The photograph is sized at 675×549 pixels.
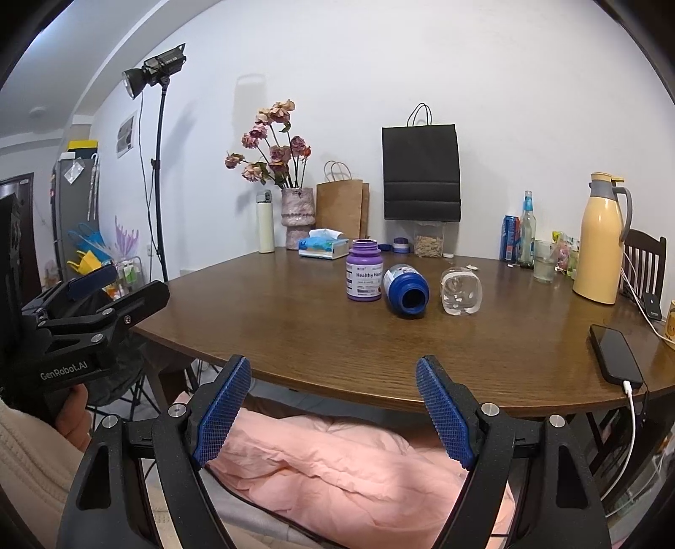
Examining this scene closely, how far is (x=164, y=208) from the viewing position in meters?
1.316

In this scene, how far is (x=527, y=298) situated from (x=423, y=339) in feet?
1.018

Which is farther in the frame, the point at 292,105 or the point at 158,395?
the point at 292,105

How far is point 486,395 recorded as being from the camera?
0.190 m

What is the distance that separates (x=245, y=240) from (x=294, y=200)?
0.392 m

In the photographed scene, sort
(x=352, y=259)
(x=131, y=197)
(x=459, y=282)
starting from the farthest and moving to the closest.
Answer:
(x=131, y=197)
(x=352, y=259)
(x=459, y=282)

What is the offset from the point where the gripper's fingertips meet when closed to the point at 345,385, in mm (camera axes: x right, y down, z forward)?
(11, 55, 98)

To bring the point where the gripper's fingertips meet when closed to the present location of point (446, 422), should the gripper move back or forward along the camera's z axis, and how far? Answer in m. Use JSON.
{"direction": "back", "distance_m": 0.053}

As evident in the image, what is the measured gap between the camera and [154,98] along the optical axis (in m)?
1.112

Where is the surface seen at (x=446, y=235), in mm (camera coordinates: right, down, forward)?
(403, -178, 850)

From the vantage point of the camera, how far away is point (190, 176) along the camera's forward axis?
1.180 metres

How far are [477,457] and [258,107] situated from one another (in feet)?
4.239

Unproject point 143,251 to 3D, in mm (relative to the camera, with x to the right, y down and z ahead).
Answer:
(-1390, -247, 1521)

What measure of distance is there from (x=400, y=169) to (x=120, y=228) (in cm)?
215.1

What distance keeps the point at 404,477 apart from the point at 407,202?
0.741 m

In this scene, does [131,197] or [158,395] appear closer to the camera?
[158,395]

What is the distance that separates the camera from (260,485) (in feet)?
0.740

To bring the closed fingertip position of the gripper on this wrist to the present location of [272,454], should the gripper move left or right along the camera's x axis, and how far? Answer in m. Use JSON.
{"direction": "left", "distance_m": 0.063}

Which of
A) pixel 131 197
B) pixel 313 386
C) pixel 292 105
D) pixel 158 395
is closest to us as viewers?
pixel 313 386

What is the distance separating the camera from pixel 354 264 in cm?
41.6

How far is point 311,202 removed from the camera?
924 millimetres

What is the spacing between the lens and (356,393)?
0.708 ft

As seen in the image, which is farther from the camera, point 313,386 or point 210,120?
point 210,120

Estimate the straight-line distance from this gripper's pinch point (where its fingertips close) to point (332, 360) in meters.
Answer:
0.145

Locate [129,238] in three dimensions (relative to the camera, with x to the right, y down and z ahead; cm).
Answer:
(-159.7, -37.1, 155.6)

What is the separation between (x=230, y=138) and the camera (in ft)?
3.396

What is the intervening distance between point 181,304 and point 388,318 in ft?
1.214
